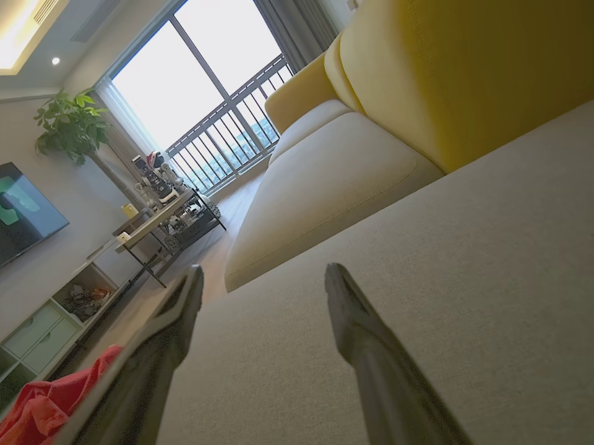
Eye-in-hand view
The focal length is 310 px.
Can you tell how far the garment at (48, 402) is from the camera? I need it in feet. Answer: 1.1 ft
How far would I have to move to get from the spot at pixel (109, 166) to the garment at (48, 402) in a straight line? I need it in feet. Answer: 12.1 ft
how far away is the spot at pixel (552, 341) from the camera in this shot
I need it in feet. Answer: 0.6 ft
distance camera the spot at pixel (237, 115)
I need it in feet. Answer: 13.0 ft
